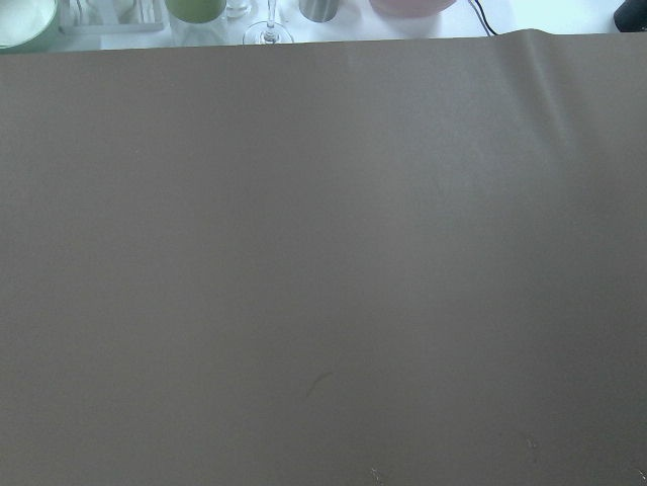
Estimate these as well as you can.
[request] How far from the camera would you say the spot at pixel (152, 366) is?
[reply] 41.7 cm
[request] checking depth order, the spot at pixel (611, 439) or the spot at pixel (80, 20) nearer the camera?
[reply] The spot at pixel (611, 439)
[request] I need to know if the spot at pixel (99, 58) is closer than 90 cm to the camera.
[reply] Yes
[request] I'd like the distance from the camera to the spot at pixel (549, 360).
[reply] 47.4 cm
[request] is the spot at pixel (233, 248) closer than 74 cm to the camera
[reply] Yes
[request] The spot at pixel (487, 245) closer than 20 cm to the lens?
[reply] No
